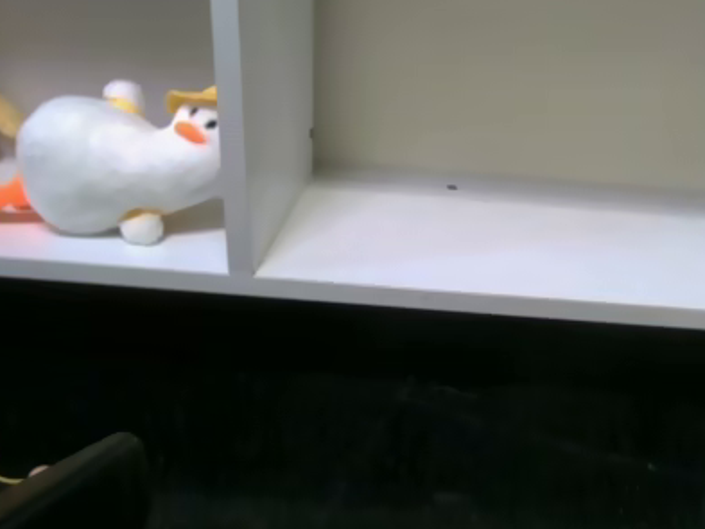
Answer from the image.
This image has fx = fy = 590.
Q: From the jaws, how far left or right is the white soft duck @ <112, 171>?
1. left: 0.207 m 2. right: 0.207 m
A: 1. left: 0.207 m
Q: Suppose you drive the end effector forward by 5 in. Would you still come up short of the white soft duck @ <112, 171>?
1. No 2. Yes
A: 2. Yes
